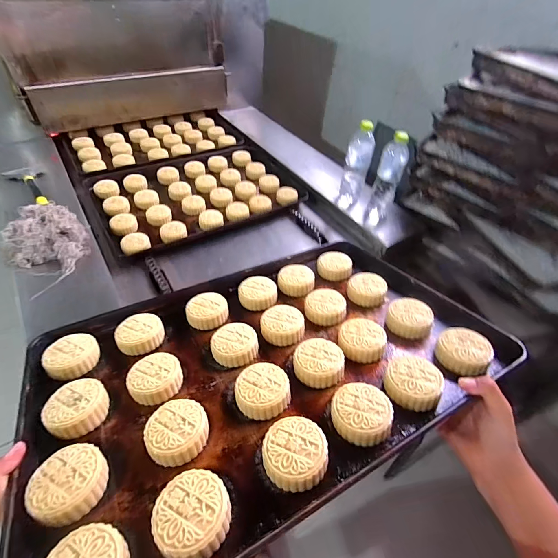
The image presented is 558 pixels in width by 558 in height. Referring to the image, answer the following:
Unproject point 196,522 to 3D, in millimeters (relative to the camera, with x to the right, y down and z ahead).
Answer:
(-72, 210, 275)

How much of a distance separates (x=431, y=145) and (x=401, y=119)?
68.3 cm

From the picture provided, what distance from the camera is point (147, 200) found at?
37.23 inches

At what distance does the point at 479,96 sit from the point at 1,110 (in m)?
1.40

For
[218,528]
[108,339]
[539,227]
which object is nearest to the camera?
[218,528]

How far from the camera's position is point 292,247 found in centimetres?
90.3

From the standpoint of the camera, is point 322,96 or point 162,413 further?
point 322,96

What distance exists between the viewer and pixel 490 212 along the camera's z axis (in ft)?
2.98

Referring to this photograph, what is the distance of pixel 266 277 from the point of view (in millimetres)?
585

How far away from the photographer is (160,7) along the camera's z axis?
3.519 feet

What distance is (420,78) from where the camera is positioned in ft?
4.47

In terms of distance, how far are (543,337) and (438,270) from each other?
335 mm

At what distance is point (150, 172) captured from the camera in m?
1.04

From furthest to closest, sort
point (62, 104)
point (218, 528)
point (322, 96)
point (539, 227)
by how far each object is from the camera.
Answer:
point (322, 96) → point (62, 104) → point (539, 227) → point (218, 528)

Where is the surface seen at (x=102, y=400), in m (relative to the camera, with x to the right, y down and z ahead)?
(-0.217, 0.149, 0.391)

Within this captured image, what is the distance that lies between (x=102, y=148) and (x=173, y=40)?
0.47 meters

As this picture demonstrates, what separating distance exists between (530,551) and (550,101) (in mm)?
847

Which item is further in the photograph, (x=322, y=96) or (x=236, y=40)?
(x=322, y=96)

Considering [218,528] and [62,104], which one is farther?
[62,104]

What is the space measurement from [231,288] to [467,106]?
74.3cm

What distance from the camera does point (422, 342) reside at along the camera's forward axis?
0.48 meters

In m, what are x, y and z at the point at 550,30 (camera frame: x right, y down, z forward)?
(0.884, -0.811, 1.040)

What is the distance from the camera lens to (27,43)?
96.4 cm
